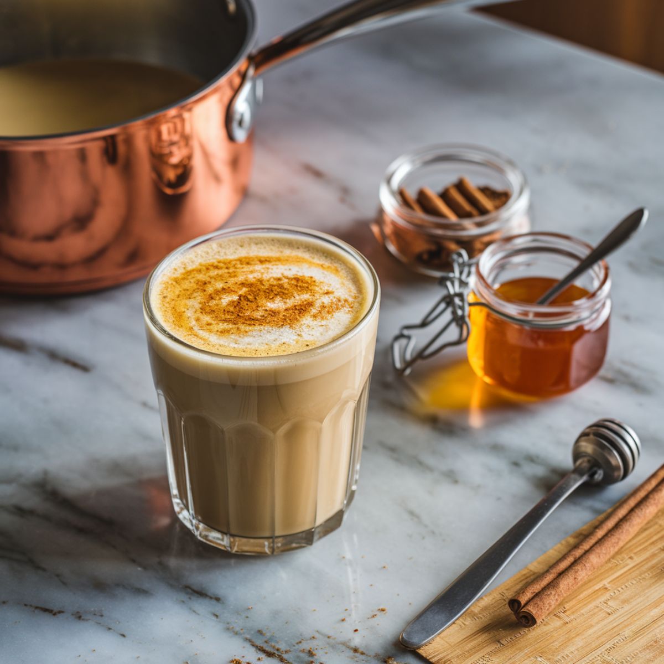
**Could you tell me whether the honey jar at [535, 328] would fit into a gap 1 in wide? Format: JSON**
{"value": false}

**Say the depth of the clear glass tumbler at [263, 425]. (Unit: inches) Format: JSON**
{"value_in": 18.8}

**Actual length of the glass rim at [264, 359], please. (Unit: inches) Format: JSON**
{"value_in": 3.3}

**Give me the width of the glass jar of cinnamon sticks at [450, 205], please. (Unit: inches) Format: JSON**
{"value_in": 2.8}

**Can you estimate how wide the clear glass tumbler at [263, 425] actually is in inches? Format: JSON**
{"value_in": 2.9}

